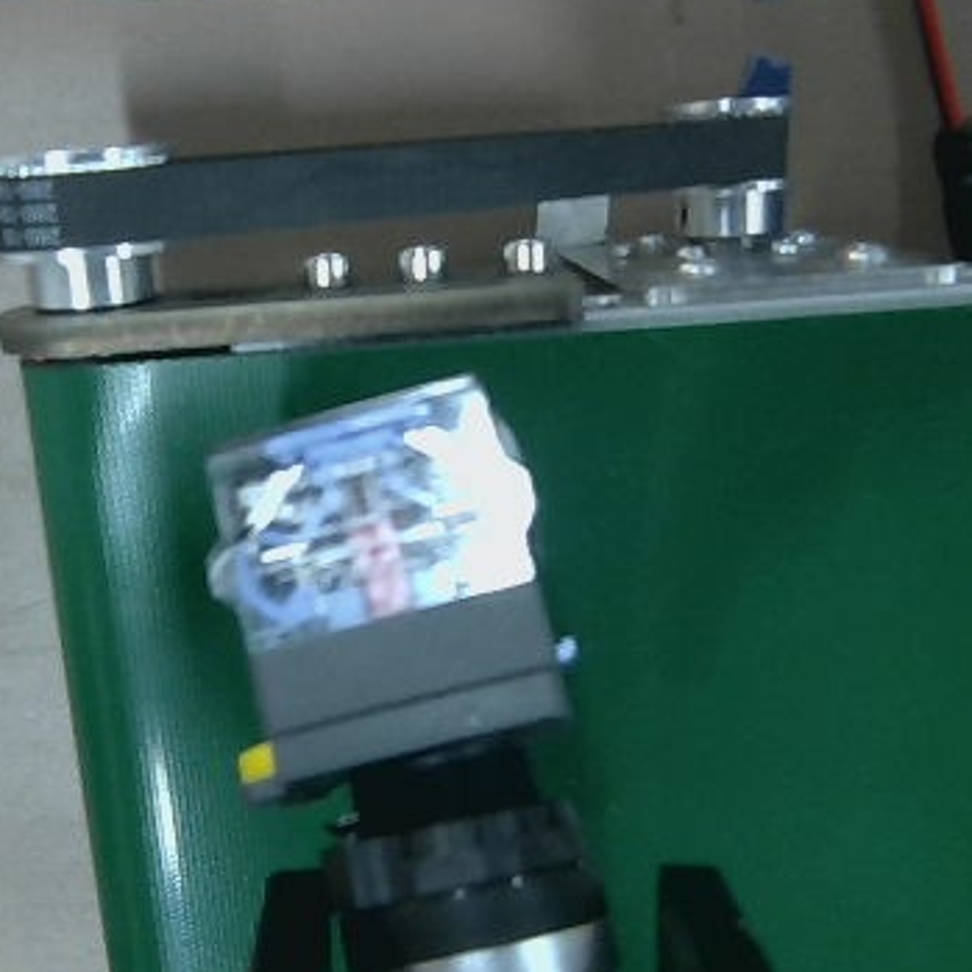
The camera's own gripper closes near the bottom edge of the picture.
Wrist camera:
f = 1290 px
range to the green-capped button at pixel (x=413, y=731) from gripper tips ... 1.4 inches.
